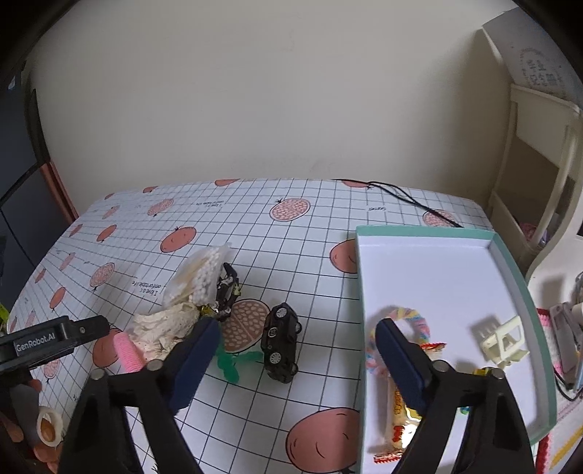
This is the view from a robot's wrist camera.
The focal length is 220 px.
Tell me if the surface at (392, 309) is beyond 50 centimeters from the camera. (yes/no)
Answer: no
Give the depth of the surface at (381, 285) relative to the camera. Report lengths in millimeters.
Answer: The surface at (381, 285) sits about 239 millimeters away.
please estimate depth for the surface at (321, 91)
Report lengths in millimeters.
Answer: The depth is 359 millimeters.
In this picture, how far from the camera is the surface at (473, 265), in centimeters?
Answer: Estimated at 23.7 centimeters.
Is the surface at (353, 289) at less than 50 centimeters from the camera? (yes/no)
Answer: yes
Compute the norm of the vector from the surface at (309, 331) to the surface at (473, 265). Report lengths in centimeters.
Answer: Close to 23.9 centimeters.
